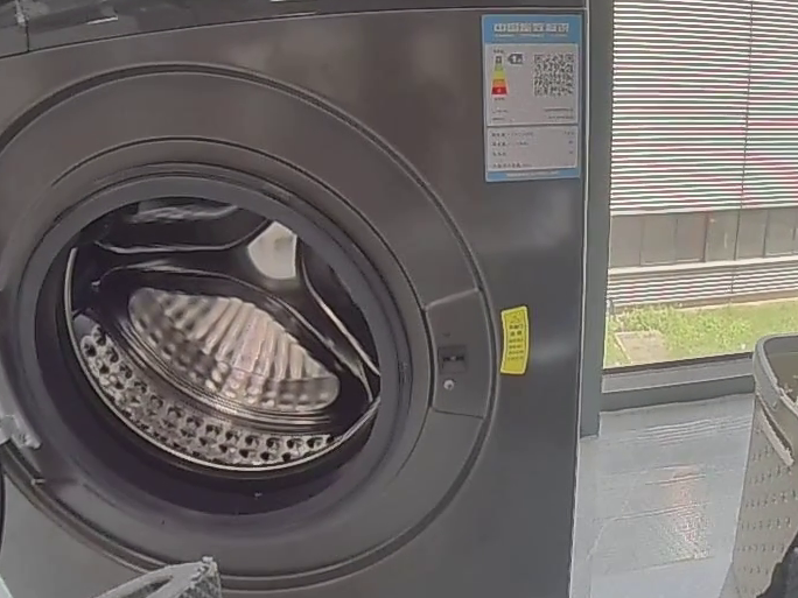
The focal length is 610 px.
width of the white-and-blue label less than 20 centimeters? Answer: yes
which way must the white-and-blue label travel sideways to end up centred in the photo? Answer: left
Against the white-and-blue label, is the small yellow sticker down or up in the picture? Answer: down
